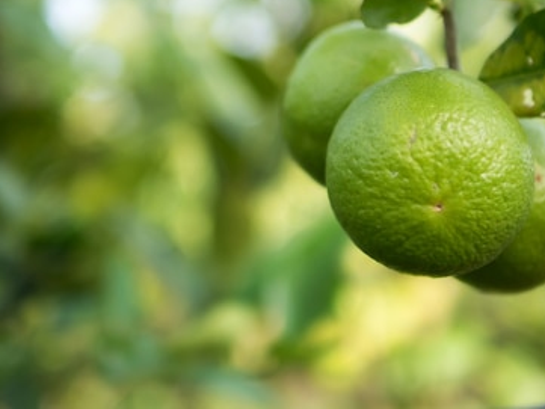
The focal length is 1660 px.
### Depth reading at the green lime at (x=431, y=172)?
a) 8 in b) 11 in c) 16 in
c

### How far away does point (x=379, y=5) sit from the point where this was shot?
a) 10 in b) 17 in
b

### Straight-line distance, point (x=411, y=100) to point (x=536, y=243)?
a) 5 in b) 3 in c) 9 in d) 2 in
b

### At what distance from the camera does point (x=411, y=100) appear?
a) 9 in b) 16 in c) 30 in d) 5 in
b

### What's the camera's distance to point (x=405, y=156)?
a) 30 in b) 16 in c) 4 in d) 8 in
b

### Less than 40 in from the camera: is that where point (x=536, y=243) is?
a) No b) Yes
b

